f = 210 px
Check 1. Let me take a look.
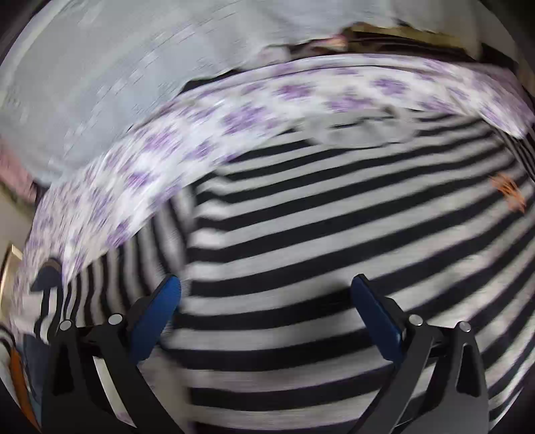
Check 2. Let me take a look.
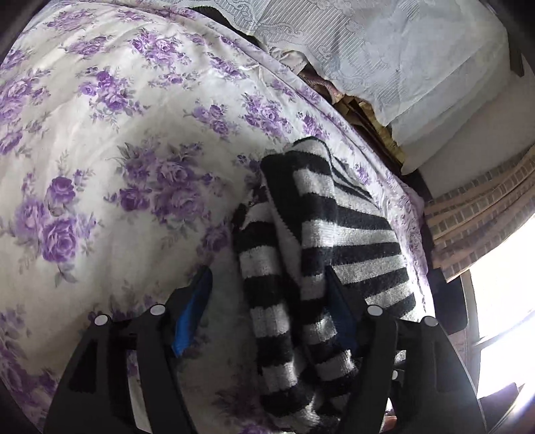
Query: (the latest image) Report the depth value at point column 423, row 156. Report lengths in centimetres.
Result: Maybe 68.6 centimeters.
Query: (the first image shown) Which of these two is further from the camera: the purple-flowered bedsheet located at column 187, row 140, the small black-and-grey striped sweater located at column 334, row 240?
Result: The purple-flowered bedsheet sits farther back.
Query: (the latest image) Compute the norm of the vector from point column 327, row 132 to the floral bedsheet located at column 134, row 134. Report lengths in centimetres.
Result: My estimate is 29.1 centimeters.
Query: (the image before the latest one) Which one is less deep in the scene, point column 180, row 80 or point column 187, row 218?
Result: Point column 187, row 218.
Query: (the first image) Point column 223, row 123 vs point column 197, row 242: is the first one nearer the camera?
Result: no
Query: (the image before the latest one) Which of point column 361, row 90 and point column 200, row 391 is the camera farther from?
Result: Point column 361, row 90.
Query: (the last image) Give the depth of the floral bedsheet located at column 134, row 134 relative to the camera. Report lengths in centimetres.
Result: 11.2 centimeters.
